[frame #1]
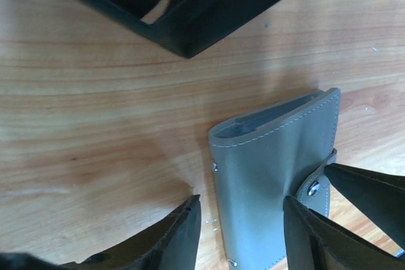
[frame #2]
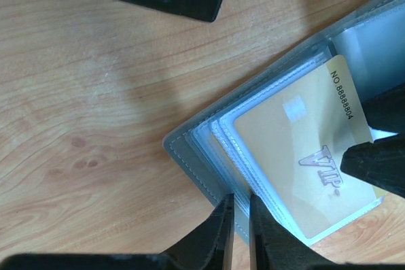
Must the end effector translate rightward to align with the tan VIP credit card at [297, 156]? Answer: yep
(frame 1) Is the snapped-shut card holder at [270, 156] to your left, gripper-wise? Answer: nope
